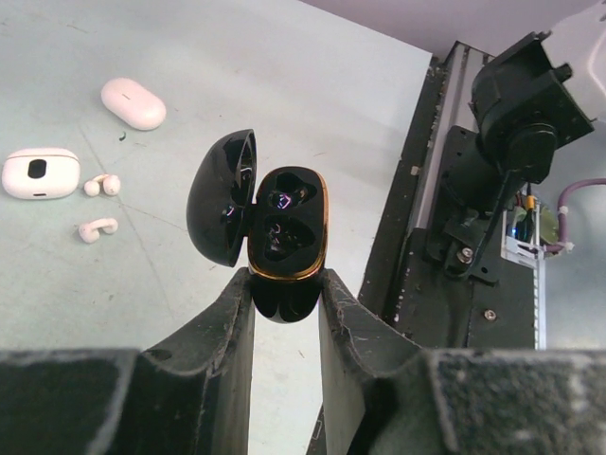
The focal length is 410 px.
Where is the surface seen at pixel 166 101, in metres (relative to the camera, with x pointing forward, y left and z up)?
(0.415, 0.141, 0.129)

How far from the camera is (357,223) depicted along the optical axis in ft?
1.237

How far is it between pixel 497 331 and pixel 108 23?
0.523 meters

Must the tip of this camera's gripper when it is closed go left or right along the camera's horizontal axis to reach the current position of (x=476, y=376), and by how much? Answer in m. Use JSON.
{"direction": "right", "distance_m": 0.019}

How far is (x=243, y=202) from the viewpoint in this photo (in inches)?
4.64

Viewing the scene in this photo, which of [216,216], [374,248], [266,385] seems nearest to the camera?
[216,216]

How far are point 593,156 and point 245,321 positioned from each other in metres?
0.574

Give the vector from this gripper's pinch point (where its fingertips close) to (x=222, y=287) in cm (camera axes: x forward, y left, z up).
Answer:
(16.2, 5.7, -2.8)

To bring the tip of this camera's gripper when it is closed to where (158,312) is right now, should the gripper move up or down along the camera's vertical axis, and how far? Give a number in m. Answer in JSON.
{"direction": "down", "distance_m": 0.043}

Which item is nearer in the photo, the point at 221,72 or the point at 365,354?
the point at 365,354

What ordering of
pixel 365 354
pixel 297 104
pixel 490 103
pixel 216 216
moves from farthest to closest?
pixel 297 104 > pixel 490 103 > pixel 216 216 > pixel 365 354

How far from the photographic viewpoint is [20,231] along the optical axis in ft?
0.990

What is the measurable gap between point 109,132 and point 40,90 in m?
0.086

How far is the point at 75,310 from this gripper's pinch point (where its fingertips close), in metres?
0.204

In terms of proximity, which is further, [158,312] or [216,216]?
[158,312]

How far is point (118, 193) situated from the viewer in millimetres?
339

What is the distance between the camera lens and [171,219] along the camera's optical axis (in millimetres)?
337

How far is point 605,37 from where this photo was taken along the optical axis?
0.266 meters

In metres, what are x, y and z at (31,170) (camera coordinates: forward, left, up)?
(0.308, 0.209, 0.044)

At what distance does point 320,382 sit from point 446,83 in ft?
1.460

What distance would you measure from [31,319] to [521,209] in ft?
1.458

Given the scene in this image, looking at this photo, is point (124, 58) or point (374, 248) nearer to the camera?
point (374, 248)

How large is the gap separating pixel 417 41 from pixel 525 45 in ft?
1.182

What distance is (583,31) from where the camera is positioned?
27.8cm

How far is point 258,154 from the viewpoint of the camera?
39.9 cm

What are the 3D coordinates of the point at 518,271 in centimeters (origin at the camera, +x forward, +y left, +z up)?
(37.7, -19.9, -4.1)

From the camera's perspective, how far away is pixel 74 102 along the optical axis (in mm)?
387
